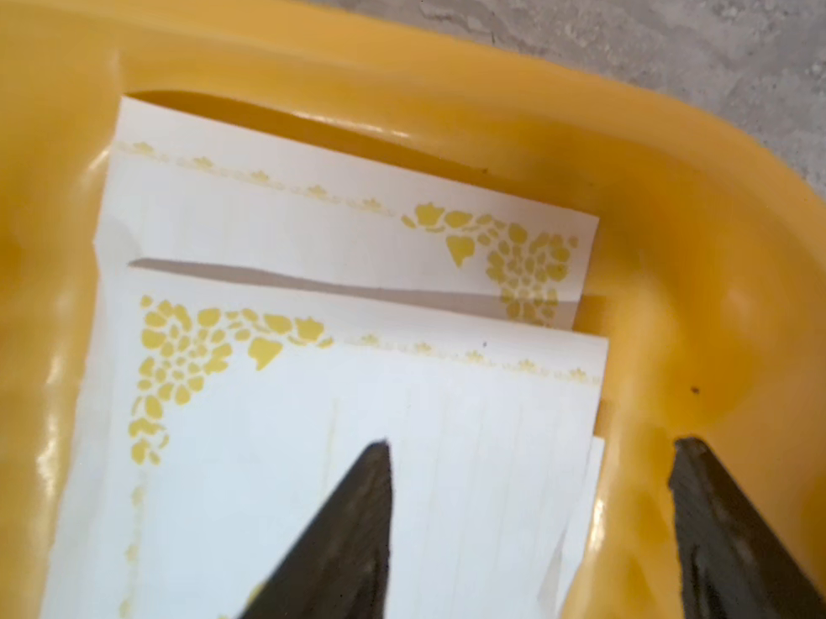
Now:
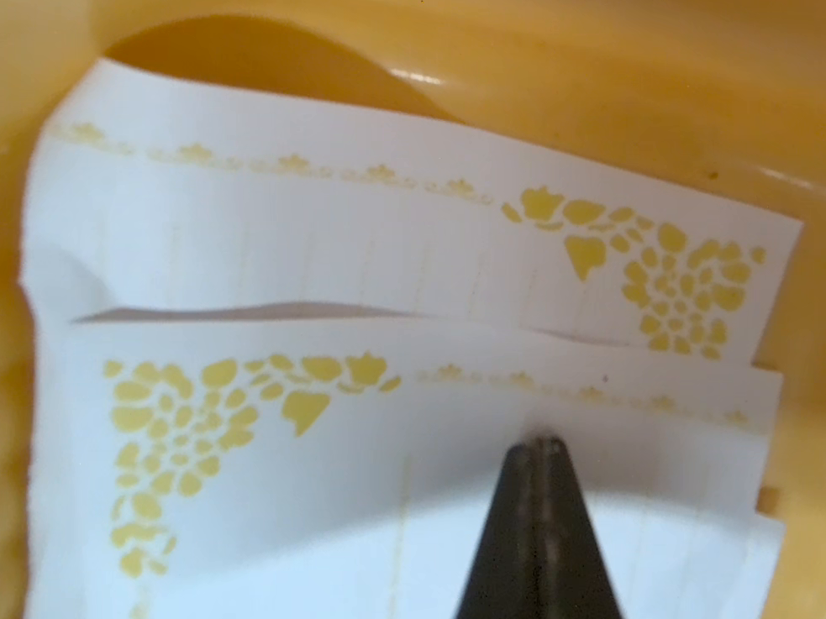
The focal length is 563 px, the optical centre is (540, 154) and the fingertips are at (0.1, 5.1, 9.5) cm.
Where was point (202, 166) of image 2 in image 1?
[205, 172]
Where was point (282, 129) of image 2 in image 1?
[255, 155]
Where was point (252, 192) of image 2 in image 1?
[236, 194]
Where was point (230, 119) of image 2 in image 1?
[221, 144]
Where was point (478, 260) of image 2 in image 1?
[385, 254]
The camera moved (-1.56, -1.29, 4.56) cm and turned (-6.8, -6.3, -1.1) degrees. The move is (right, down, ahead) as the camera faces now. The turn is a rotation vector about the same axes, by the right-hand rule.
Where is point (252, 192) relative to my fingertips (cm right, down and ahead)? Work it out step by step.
In image 1: (236, 194)
Lens distortion: small
With the camera's turn undone = (236, 194) rotated by (6.8, 6.3, 1.1) degrees = (312, 122)
Shift in y = 122 − 192 = -70 px
Pixels from centre = 122 − 154 = -32 px
Depth = (focal length × move down − pixels from centre × move ahead) / shift = (563 × (-1.29) − (-32) × 4.56) / (-70) = (-726.27 − (-145.92)) / (-70) = -580.35 / (-70) = 8.3 cm
Right of the camera = (x − centre x) × depth / focal length = (252 − 540) × 8.3 / 563 = -4.2 cm
Down from the camera = (y − centre y) × depth / focal length = (192 − 154) × 8.3 / 563 = 0.6 cm
Offset = (right, down, depth) − fingertips = (-4.2, 0.6, 8.3) − (0.1, 5.1, 9.5) = (-4.3, -4.5, -1.2) cm
If I closed now, would that point be between the fingertips? no
